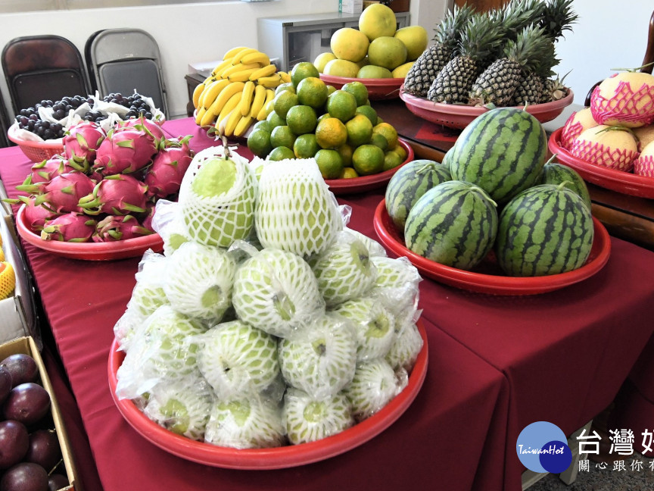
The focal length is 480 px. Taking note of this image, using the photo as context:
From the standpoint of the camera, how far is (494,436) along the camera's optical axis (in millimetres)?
764

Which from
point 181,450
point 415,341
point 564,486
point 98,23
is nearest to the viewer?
point 181,450

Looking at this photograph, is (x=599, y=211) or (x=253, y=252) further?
(x=599, y=211)

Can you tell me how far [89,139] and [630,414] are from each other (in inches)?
57.0

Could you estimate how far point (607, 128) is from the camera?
3.76ft

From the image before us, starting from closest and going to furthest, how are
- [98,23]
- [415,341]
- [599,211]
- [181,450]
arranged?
[181,450] → [415,341] → [599,211] → [98,23]

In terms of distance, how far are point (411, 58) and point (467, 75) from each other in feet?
1.72

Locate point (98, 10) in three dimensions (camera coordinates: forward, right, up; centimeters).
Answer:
(325, -162, 166)

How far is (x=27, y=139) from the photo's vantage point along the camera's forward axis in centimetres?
154

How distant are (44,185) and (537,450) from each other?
1146 millimetres

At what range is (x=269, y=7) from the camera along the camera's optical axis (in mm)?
3846

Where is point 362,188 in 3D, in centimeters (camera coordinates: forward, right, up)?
(126, 9, 15)

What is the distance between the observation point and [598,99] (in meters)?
1.16

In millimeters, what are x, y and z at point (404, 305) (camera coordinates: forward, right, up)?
(655, 104, -81)

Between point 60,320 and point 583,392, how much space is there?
976mm

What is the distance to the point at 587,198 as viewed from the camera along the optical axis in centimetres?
99

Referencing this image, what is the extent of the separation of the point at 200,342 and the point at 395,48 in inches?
62.7

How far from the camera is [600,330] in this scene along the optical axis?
2.78ft

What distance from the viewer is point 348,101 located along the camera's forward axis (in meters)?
1.22

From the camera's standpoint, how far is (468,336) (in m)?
0.80

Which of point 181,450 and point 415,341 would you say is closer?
point 181,450

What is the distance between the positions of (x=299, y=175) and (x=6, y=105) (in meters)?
3.40

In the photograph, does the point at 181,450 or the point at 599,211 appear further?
the point at 599,211
